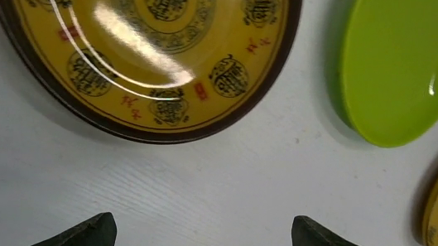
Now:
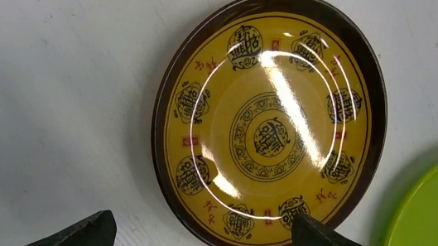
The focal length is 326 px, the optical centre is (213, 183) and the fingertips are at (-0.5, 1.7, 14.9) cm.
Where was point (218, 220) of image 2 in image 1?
[144, 113]
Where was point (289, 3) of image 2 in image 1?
out of view
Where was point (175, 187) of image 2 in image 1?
[74, 93]
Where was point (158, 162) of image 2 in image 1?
[37, 71]
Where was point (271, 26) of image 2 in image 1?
out of view
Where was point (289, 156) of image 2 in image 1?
[197, 11]
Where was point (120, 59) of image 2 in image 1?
out of view
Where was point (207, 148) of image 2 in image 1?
[94, 35]
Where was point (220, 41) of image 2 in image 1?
out of view
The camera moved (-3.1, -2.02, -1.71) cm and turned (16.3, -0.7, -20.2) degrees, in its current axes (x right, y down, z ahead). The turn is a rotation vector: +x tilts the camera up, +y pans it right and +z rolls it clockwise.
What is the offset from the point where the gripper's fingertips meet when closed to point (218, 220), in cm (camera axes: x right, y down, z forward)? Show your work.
Match in image 1: (144, 113)
Lens distortion: small
Corrected for the turn = (144, 113) rotated by (-16.3, 0.7, 20.2) degrees = (162, 187)
Shift in x = 162 - 218 = -56 px
Pixels from centre = 162 - 213 = -51 px
Depth = (focal length × move right - pixels from centre × move ahead) / shift = (326 × (-3.1) - (-51) × (-1.71)) / (-56) = (-1010.6 - 87.21) / (-56) = -1097.81 / (-56) = 19.6 cm
Right of the camera = (x - centre x) × depth / focal length = (218 - 213) × 19.6 / 326 = 0.3 cm
Down from the camera = (y - centre y) × depth / focal length = (220 - 183) × 19.6 / 326 = 2.2 cm
Offset = (right, down, depth) - fingertips = (0.3, 2.2, 19.6) - (-0.5, 1.7, 14.9) = (0.8, 0.5, 4.7) cm
Would closing now pinch that exact spot? no
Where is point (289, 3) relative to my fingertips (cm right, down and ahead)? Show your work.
Match in image 1: out of view, so can't triangulate
Estimated depth ≈ 17.0 cm
Right of the camera = (x - centre x) × depth / focal length = (289 - 213) × 17.0 / 326 = 4.0 cm
Down from the camera = (y - centre y) × depth / focal length = (3 - 183) × 17.0 / 326 = -9.4 cm
Offset = (right, down, depth) - fingertips = (4.0, -9.4, 17.0) - (-0.5, 1.7, 14.9) = (4.5, -11.1, 2.1) cm
Would closing now pinch that exact spot? no
